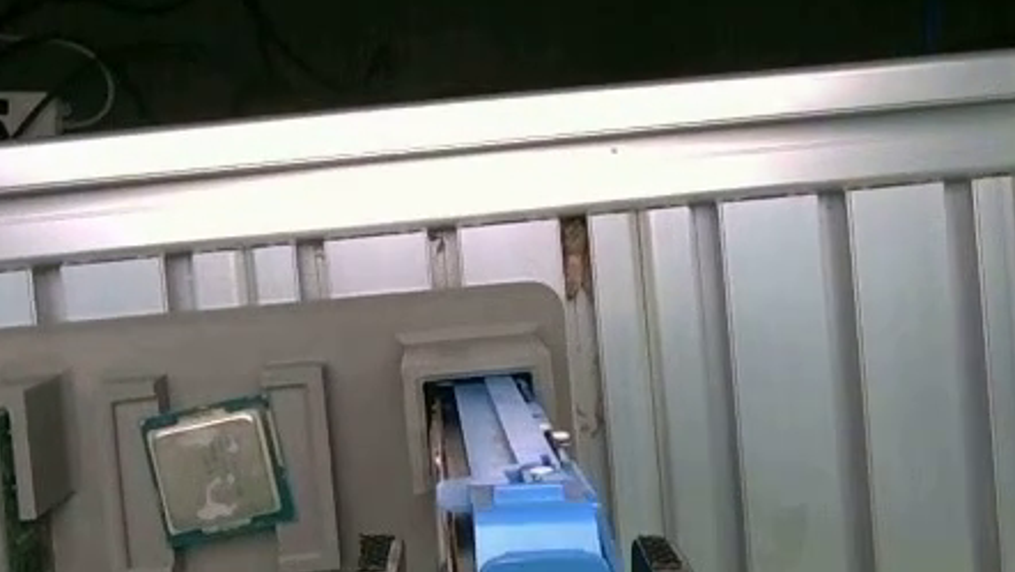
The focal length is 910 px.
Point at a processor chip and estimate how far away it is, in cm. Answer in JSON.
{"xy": [217, 455], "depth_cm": 25.3}
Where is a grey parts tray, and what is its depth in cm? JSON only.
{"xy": [343, 368], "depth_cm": 26.5}
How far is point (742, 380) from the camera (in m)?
0.278
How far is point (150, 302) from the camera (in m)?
0.271
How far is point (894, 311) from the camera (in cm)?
27.9
